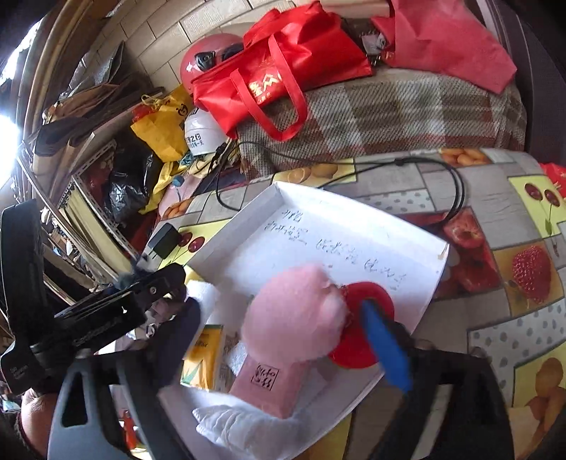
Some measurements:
- Depth reading at the white tray at (x=283, y=188)?
- 309 mm
- Distance from pixel (x=434, y=213) to the white tray at (x=283, y=188)?
- 213 mm
- Using depth, how far is pixel (x=321, y=371) from pixel (x=155, y=176)?
- 841 mm
- How much deeper does pixel (x=149, y=89) sit in the image than pixel (x=126, y=316)?
- 546 mm
- Who's farther from the camera here, pixel (x=321, y=371) or pixel (x=155, y=176)?
- pixel (x=155, y=176)
- What distance is pixel (x=392, y=83) from the camera at?
- 299 mm
- What distance is pixel (x=434, y=213) from the camera at?
- 226 mm
